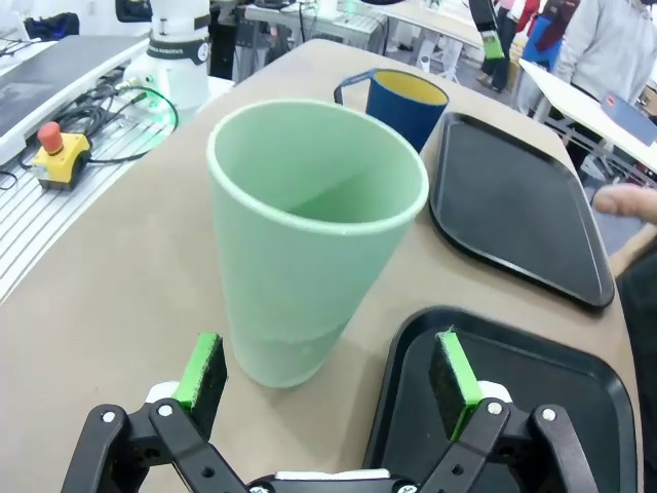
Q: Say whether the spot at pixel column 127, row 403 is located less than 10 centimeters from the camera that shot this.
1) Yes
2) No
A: 2
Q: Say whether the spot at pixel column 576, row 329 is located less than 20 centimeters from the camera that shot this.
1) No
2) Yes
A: 1
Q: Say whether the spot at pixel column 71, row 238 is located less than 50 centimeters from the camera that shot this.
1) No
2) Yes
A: 2
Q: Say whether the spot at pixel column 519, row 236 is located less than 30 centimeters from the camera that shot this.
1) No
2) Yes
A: 1
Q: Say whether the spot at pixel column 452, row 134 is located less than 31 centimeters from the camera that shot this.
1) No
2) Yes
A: 1
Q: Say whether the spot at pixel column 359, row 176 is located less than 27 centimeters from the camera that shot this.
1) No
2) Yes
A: 2
